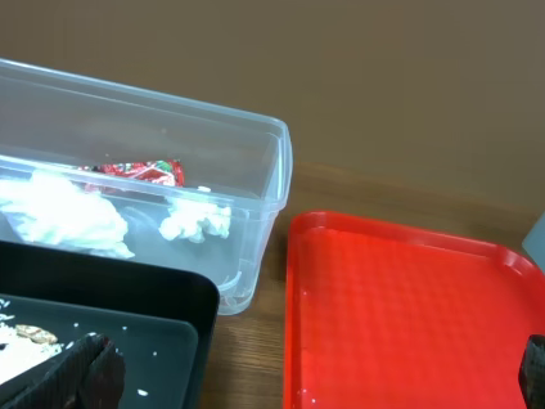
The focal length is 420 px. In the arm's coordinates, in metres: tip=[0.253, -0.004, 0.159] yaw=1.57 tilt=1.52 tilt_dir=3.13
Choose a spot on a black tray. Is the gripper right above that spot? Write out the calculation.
Black tray: at (68, 290)
Going straight down, the gripper lands: below the image
Gap right in the image ≈ -0.145 m
Gap up in the image ≈ 0.160 m
Image right, in the arm's axes = (cos(yaw), sin(yaw)) = (cos(1.57), sin(1.57)) = (0.001, 1.000)
Image up, in the arm's axes = (-sin(yaw), cos(yaw)) = (-1.000, 0.001)
Move = gap right · image right + gap up · image up = -0.145 · (0.001, 1.000) + 0.160 · (-1.000, 0.001) = (-0.160, -0.145) m
New position = tip + move = (0.253, -0.004) + (-0.160, -0.145) = (0.093, -0.149) m
Distance to move = √((-0.160)² + (-0.145)²) = 0.216 m
Lined up (within 0.02 m)? 0.216 ≥ 0.02, so no
